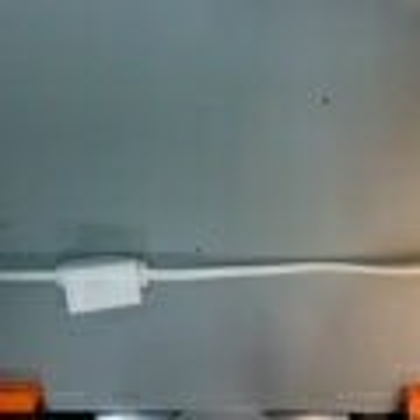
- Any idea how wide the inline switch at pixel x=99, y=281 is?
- 3.3 centimetres
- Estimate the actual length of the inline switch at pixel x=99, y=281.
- 4.9 centimetres
